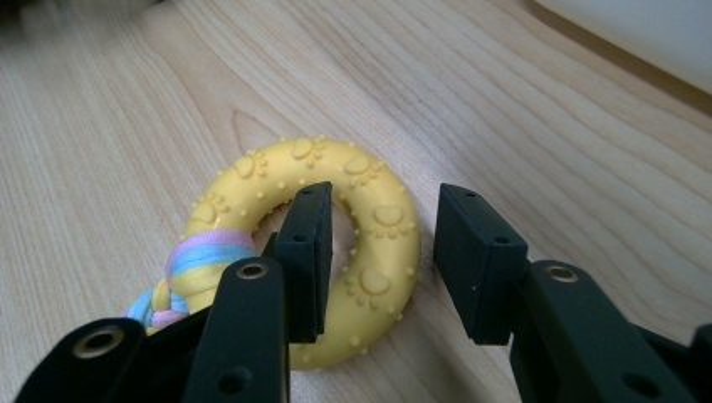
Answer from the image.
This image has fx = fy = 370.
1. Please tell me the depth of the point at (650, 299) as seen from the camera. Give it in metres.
0.097 metres
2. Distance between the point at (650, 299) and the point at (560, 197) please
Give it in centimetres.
3.5 centimetres
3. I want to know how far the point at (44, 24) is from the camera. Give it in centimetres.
19.9 centimetres
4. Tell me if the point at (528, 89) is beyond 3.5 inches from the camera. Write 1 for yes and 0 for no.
1
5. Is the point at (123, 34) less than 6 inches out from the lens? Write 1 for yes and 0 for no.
0
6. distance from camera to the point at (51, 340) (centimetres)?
11.9 centimetres
